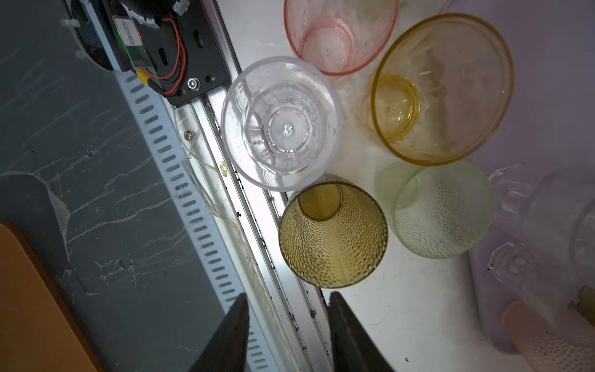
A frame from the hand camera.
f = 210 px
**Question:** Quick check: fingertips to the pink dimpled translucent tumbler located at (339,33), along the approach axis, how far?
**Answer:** 0.185 m

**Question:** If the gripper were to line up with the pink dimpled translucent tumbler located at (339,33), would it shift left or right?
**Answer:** Right

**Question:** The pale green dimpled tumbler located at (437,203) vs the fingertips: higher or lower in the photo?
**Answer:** Higher

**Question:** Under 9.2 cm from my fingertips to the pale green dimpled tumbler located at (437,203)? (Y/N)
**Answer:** N

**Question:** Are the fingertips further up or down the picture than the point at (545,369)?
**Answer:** Up

